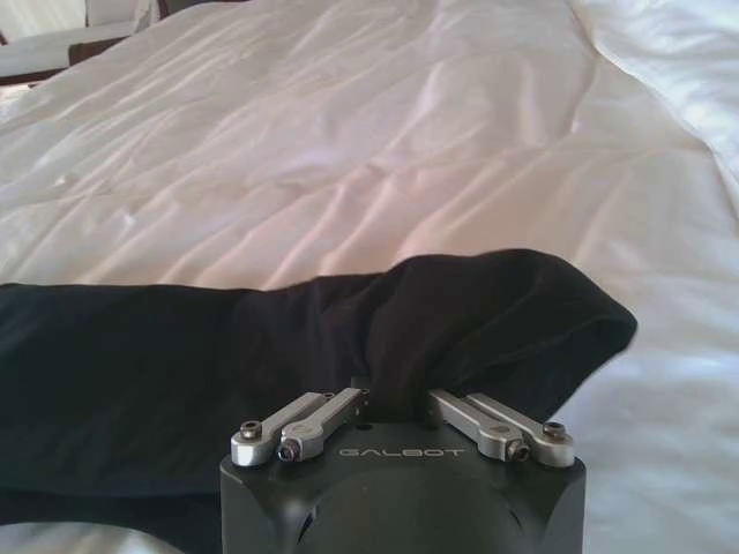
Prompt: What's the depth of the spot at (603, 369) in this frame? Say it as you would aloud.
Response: ten inches

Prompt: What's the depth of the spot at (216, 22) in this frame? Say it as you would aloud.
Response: forty-six inches

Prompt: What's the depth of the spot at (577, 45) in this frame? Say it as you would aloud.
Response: twenty-five inches

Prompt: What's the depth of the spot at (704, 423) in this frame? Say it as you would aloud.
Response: nine inches

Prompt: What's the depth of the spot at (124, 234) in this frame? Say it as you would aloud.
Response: eighteen inches

